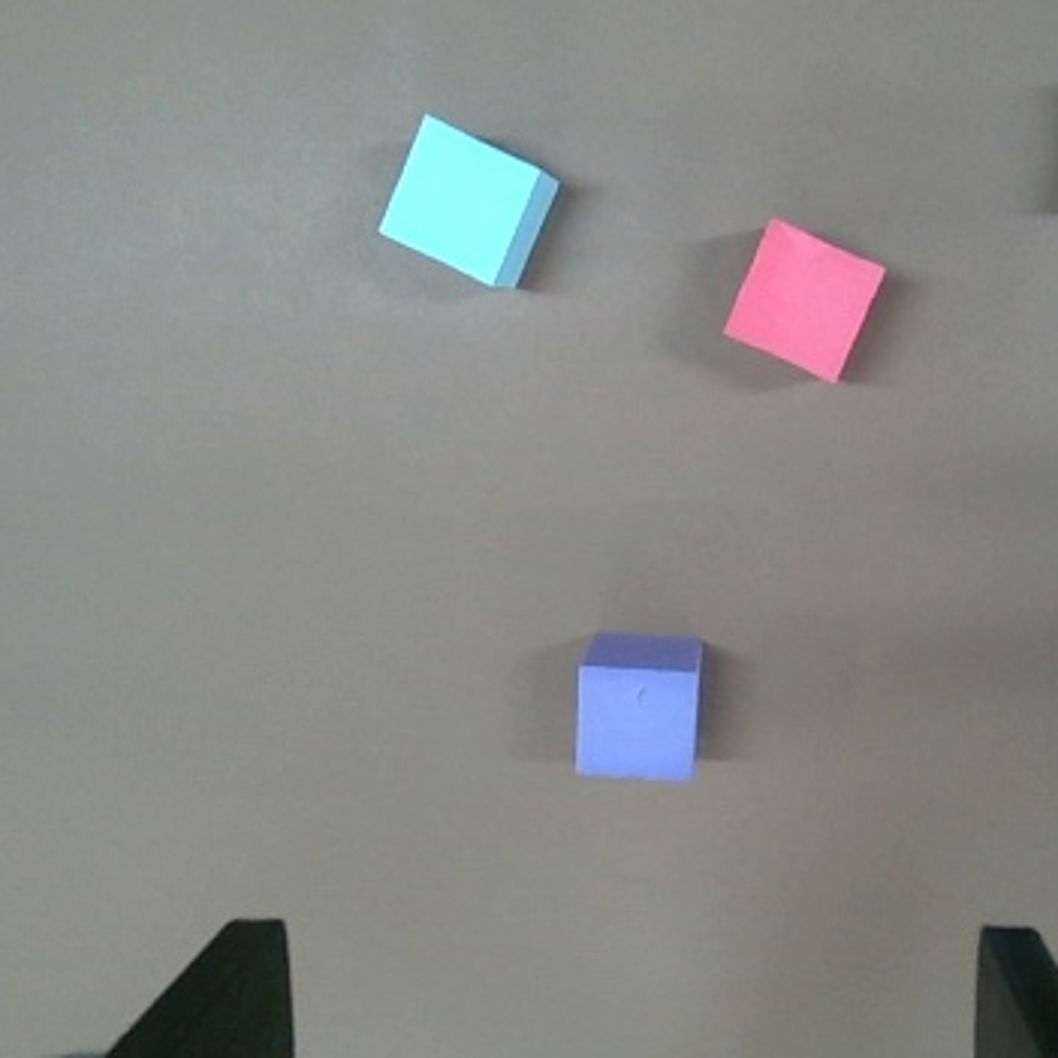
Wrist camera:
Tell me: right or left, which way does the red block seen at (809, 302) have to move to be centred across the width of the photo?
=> left
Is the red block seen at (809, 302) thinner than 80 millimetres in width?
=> yes
